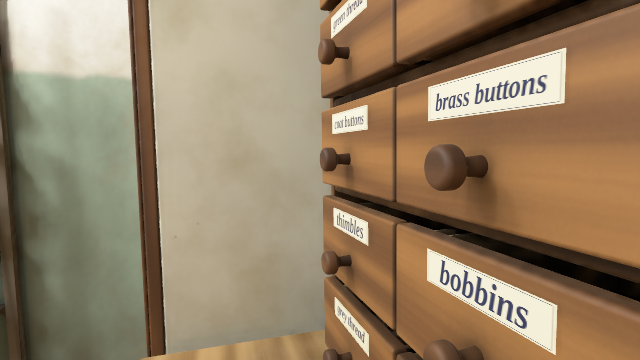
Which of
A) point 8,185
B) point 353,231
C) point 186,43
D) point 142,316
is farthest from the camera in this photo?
point 142,316

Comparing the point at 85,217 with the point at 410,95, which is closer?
the point at 410,95

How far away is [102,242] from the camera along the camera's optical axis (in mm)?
1433

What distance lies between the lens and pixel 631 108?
0.391 ft

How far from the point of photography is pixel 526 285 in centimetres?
16.1

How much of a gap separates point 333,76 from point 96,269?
1.420 meters

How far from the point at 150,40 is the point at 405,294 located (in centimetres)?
43.7

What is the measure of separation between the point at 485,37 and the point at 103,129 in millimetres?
1494

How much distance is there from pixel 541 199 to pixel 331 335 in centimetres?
33.3

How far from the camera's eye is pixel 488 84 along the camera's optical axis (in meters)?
0.178

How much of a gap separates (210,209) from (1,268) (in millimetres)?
1308

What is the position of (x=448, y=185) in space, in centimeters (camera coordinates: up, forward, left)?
(-0.2, 17.3, -5.8)

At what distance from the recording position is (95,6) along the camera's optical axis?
1.370m

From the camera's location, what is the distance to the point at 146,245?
50.0 centimetres

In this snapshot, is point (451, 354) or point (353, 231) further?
point (353, 231)

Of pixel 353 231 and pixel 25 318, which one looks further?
pixel 25 318

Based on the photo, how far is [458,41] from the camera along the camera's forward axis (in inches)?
8.20

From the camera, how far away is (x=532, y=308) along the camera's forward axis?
15.8 cm

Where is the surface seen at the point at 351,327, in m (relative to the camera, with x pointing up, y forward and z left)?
(-0.142, 0.366, -0.030)

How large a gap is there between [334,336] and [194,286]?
21.5 cm

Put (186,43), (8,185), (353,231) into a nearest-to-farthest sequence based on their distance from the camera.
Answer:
(353,231) → (186,43) → (8,185)

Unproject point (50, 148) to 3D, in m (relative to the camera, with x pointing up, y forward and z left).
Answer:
(0.113, 1.362, 0.964)

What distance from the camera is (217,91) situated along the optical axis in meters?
0.511
